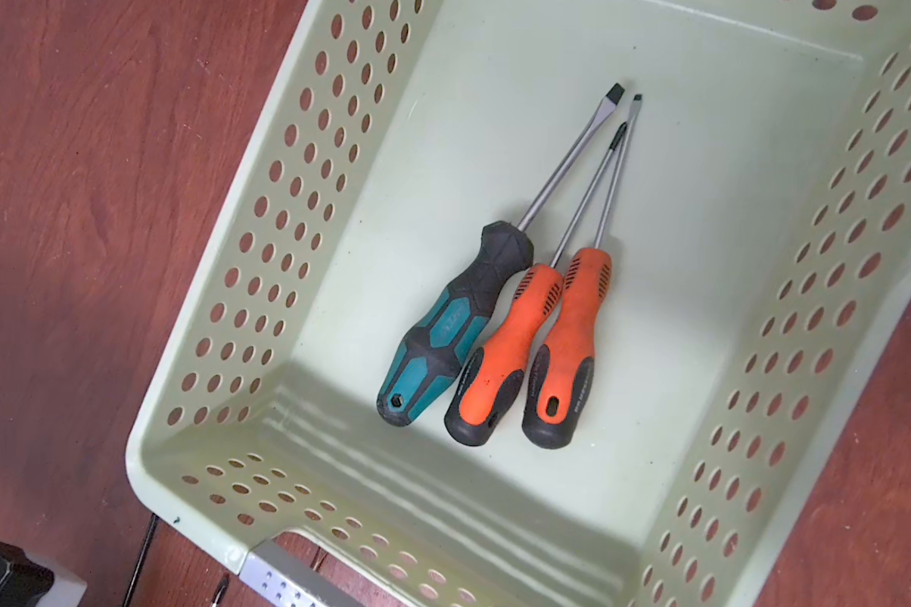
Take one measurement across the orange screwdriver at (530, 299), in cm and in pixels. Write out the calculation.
Physical size: about 14.9 cm
Edges: (460, 442), (610, 141)
Size in the image = sqrt((610 - 460)^2 + (442 - 141)^2) = 336 px
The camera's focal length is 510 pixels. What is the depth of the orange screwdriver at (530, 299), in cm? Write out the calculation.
Distance from the camera = focal length * physical size / size in the image = 510 * 14.9 / 336 = 22.6 cm
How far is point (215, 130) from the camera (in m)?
0.298
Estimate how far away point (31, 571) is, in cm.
22.5
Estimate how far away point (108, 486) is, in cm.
30.2
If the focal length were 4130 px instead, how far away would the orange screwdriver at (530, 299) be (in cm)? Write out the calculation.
Distance from the camera = focal length * physical size / size in the image = 4130 * 14.9 / 336 = 183.1 cm
